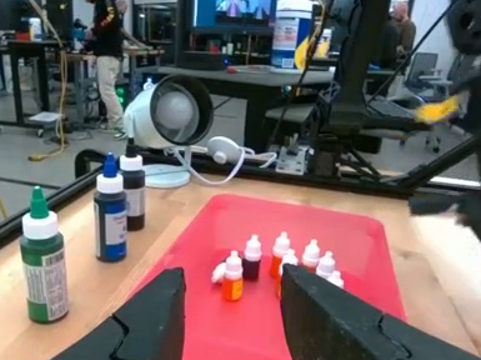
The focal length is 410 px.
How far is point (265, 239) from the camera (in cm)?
47.0
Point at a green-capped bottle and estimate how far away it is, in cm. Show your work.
Position in the image: (43, 239)
Edge pixels: (23, 255), (64, 252)
Span in the image = √((64 − 23)² + (255 − 252)²) = 41 px
Physical span ≈ 3.2 cm
Distance from the camera = focal length × physical span ÷ span in the image = 410 × 3.2 ÷ 41 = 32.0 cm
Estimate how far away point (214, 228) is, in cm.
46.5
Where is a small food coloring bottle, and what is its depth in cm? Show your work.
Position in the image: (231, 283)
Edge pixels: (233, 251), (233, 300)
Span in the image = 300 − 251 = 49 px
Physical span ≈ 4.6 cm
Distance from the camera = focal length × physical span ÷ span in the image = 410 × 4.6 ÷ 49 = 38.5 cm
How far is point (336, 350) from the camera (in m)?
0.073
